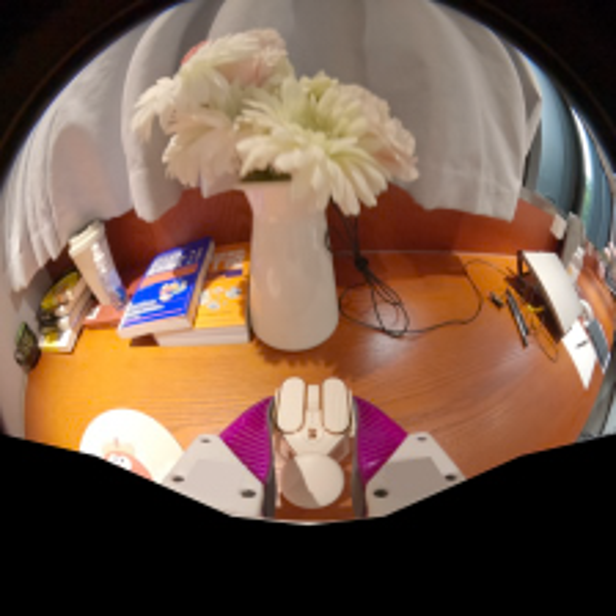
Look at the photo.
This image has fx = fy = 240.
more distant: the spot at (229, 438) or the spot at (485, 262):
The spot at (485, 262)
depth difference (the spot at (334, 309) farther than the spot at (254, 141)):
21 centimetres
depth reading for the spot at (152, 405):
25 centimetres
depth excess of the spot at (229, 251) over the spot at (471, 457):
23 centimetres
dist the spot at (152, 405) to the spot at (254, 141):
32 centimetres
